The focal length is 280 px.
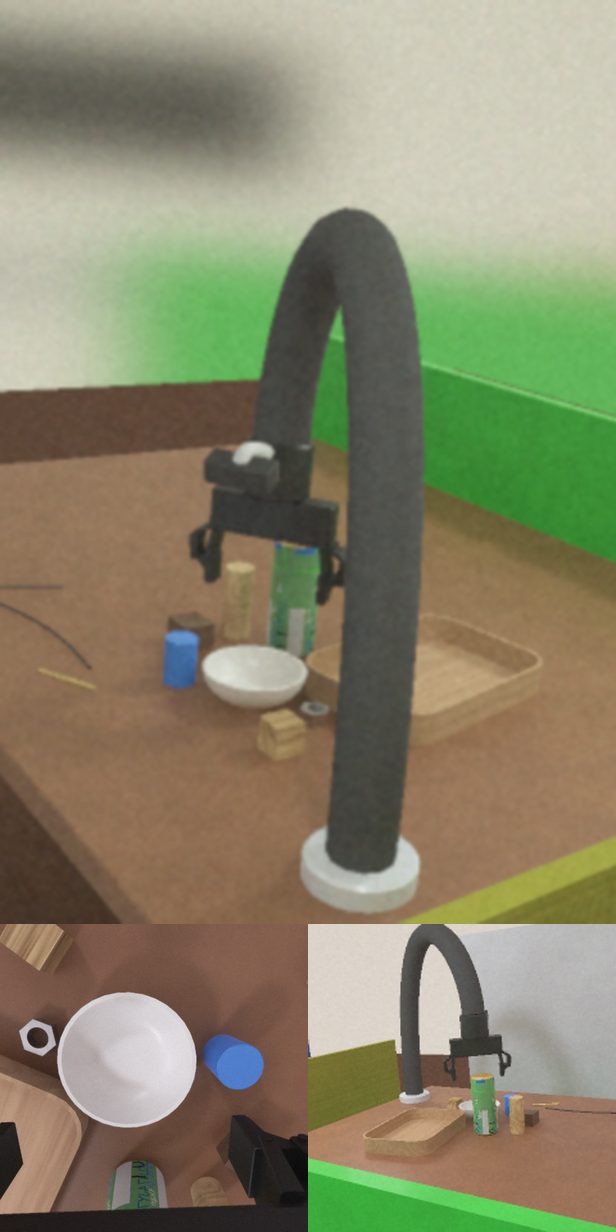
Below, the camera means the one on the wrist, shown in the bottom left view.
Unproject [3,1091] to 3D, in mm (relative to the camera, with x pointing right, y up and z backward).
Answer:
(-132, -12, -239)

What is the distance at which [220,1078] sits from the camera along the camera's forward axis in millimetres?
197

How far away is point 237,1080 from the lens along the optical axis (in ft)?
0.65

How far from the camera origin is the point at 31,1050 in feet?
0.72

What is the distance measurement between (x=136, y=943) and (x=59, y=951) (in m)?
0.06

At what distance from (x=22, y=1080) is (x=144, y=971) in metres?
0.13

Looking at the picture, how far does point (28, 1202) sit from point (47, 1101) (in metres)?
0.11

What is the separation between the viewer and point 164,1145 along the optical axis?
0.27 meters

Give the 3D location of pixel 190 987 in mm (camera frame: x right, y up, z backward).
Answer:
(29, 73, -224)

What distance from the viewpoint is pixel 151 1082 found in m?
0.24

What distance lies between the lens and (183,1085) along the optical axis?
22.1 centimetres

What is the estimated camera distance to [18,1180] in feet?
0.87

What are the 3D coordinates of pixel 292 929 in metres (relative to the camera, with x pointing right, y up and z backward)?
(0.107, 0.115, -0.215)

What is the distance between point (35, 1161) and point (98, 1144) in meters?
0.06

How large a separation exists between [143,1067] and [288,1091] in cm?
13.5

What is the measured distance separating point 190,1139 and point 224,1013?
0.12 metres

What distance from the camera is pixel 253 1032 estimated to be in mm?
237

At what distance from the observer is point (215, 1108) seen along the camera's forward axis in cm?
25.6
